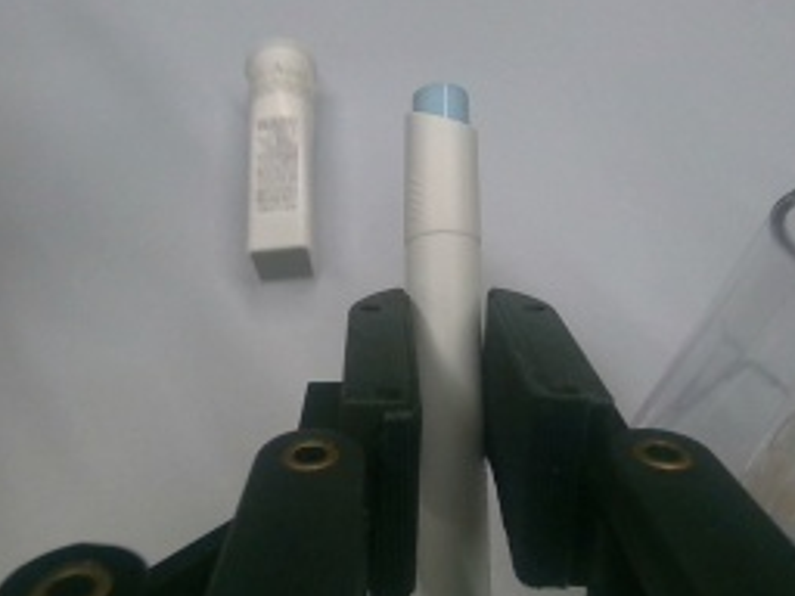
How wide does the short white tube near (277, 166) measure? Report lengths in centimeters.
2.0cm
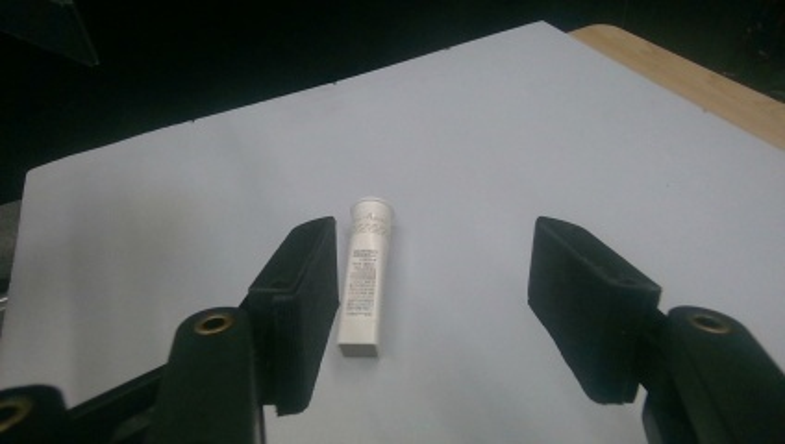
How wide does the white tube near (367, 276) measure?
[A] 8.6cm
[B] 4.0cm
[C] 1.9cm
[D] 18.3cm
C
